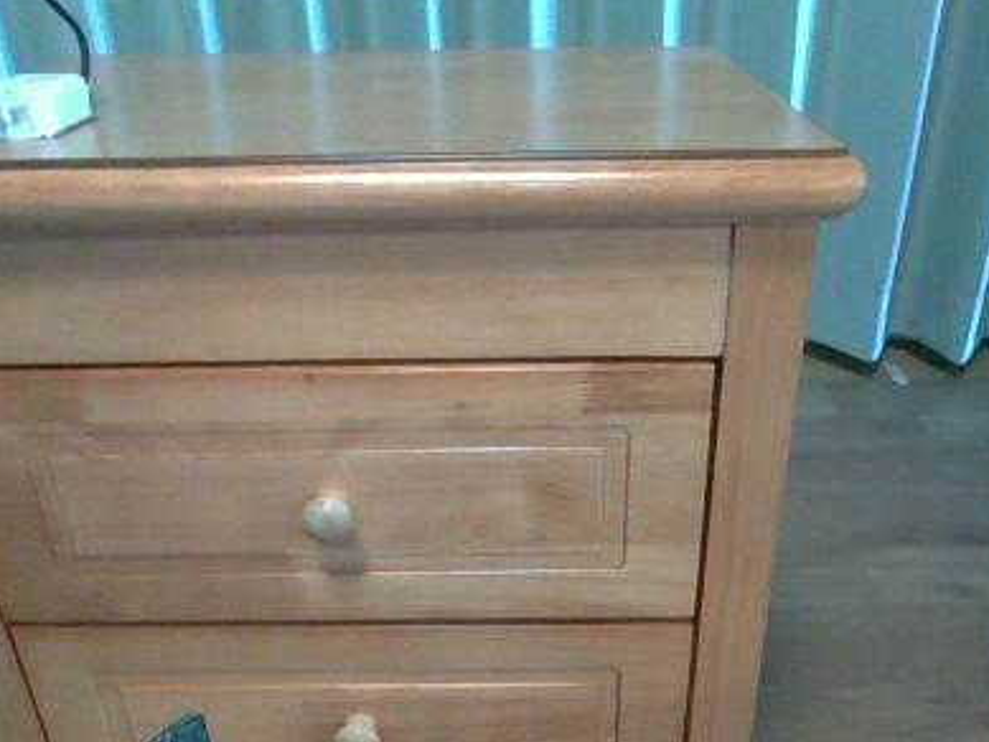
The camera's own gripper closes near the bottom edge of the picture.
The TCP must translate sideways to align with the drawer near 479,504, by 33 millimeters left.
The drawer near 479,504 sits 501 millimeters from the camera.
